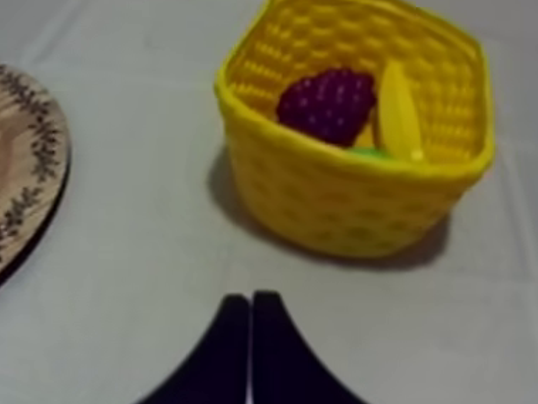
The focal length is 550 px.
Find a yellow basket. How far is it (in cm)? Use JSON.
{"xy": [347, 194], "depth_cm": 31.1}
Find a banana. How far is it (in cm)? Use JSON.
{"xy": [402, 108], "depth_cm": 44.1}
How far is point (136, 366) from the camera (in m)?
0.294
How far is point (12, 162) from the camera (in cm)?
38.0
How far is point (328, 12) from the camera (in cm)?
44.4
